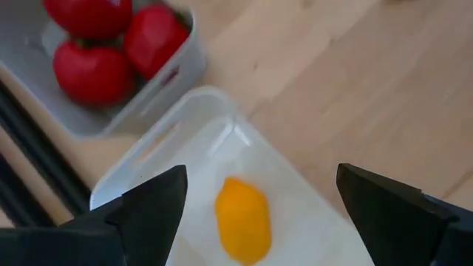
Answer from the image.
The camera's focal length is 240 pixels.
Q: Side offset from my fingertips to the tomato @ (94, 19)? In millimetres, please. Just the number. Use signs: + is right.
A: -129
Q: Tell me whether the tomato @ (94, 19) is above or below the gripper axis in the wrist view, and how far. In millimetres, please. Just the number. Count up as positive.
A: +78
Q: Measured only along the gripper's pointing direction, how far away from the fingertips is the tomato @ (94, 19)? In millimetres, please. Just the number.
A: 118
